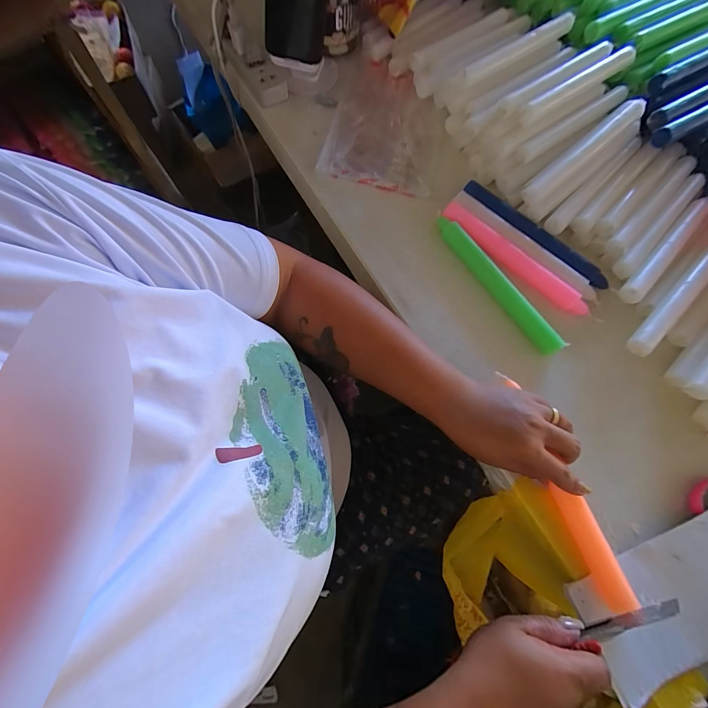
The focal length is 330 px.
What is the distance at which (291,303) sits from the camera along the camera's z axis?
0.315 m

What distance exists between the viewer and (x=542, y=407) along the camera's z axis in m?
0.305

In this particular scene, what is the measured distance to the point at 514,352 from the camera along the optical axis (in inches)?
14.71

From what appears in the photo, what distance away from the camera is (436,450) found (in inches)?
20.02

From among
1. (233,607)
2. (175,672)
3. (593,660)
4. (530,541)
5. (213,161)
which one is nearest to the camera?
(175,672)

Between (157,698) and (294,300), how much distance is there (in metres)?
0.265

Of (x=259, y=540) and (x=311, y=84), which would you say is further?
(x=311, y=84)

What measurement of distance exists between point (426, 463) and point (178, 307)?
0.401 metres

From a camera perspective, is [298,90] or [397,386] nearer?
[397,386]

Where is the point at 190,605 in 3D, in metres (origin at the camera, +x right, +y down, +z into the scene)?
(-0.084, 0.129, 0.172)

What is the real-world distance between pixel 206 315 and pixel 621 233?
460 mm

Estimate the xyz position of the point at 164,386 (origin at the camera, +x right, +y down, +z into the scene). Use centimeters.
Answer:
(-10.6, 1.8, 18.7)

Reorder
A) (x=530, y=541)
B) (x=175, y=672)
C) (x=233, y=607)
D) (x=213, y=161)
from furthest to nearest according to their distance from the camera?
(x=213, y=161) → (x=530, y=541) → (x=233, y=607) → (x=175, y=672)

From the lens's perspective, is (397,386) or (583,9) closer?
(397,386)

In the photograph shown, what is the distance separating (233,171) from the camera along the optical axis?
1163 millimetres

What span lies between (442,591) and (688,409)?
2.325 feet

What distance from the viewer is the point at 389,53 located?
1.654 ft

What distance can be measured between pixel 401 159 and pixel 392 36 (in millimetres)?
215

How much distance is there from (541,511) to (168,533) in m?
0.321

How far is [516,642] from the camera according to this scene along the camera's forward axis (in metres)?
0.258

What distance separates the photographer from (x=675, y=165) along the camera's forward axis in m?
0.439

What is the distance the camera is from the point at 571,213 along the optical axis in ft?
1.307

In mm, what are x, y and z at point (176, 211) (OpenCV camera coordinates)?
(-135, -108, 253)
